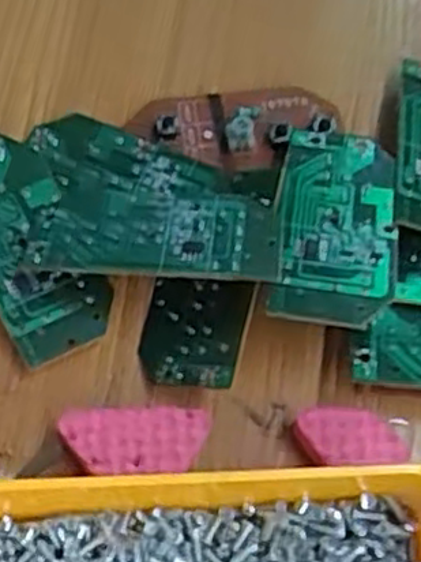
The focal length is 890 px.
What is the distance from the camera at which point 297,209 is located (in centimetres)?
22.8

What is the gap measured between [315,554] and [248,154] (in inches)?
4.38

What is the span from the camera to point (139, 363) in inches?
8.80

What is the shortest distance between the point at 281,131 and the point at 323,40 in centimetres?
14.3

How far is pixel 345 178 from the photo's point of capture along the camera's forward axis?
23.5 centimetres

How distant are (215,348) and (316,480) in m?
0.05

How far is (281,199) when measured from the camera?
0.23 metres

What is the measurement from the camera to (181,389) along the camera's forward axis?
21.1 centimetres

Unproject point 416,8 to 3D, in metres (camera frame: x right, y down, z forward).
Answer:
(0.061, -0.081, 0.285)

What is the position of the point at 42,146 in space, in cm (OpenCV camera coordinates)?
(-4.5, -3.5, 23.8)

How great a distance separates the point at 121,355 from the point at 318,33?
0.675 ft

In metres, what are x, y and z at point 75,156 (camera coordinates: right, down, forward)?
(-0.036, -0.032, 0.237)

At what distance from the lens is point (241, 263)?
21.0 cm

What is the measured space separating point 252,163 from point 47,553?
11.8cm

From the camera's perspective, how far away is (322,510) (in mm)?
179

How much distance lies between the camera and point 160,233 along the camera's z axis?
21.9 centimetres

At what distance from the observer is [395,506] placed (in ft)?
0.59
